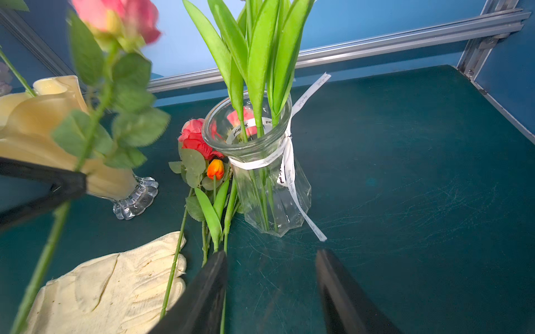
**Would shifting the gripper to the left, as the camera sees it, shrink its sideways misalignment with the orange tulip at pixel (216, 168)? Answer in JSON.**
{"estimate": "yes"}

**Measuring the gap starting at the orange tulip at pixel (216, 168) and ending at the gripper, which direction would the ruler point, from the camera's view, right or left? Answer in JSON.**
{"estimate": "right"}

